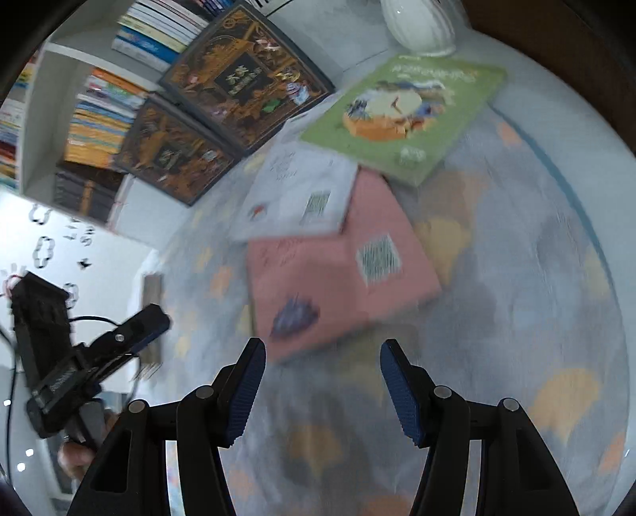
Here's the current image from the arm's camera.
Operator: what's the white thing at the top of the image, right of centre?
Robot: It's a white, ribbed, rounded object that looks like a vase.
Operator: Which is closer to where the photo was taken from, the white book at column 298, row 198 or the point at column 208, row 241?
Robot: The white book at column 298, row 198.
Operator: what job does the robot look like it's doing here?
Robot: It seems to be handling or sorting books on a table next to a shelf.
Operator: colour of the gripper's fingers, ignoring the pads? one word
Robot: Black
Operator: What's the range from the camera to the pink book at column 337, row 274? No need to be exact. Write numbers in words.
Robot: Twenty centimetres.
Operator: Checking: how far is the green picture book at column 405, row 111 from the pink book at column 337, row 274? No need to be exact. Write numbers in words.
Robot: Eighteen centimetres.
